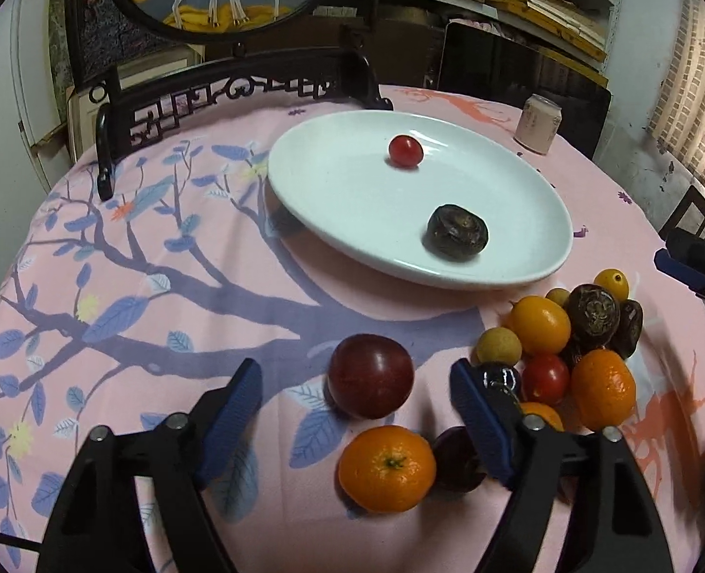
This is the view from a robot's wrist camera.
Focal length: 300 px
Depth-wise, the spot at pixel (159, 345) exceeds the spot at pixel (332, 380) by 0.8 inches.
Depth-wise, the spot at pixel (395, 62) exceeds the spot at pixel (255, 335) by 28.3 inches.
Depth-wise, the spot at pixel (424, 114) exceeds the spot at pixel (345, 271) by 8.6 inches.
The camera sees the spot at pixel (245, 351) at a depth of 5.7 inches.
